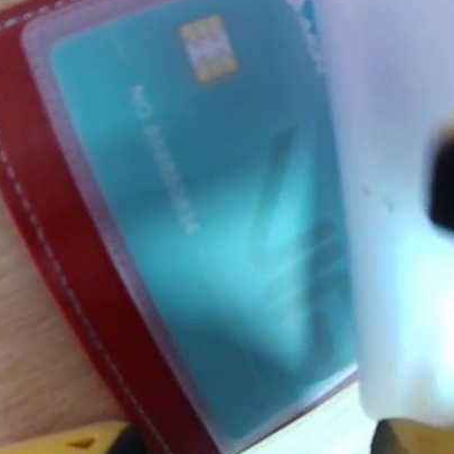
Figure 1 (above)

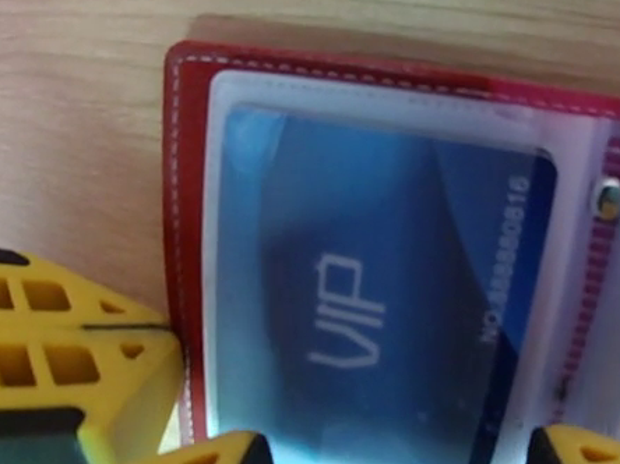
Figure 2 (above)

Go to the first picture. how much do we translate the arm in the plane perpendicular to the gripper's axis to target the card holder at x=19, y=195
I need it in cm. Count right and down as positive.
(-4.1, -5.3)
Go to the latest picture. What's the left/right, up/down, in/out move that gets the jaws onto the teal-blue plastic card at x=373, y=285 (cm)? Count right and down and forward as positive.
(-0.5, -2.5, 1.6)
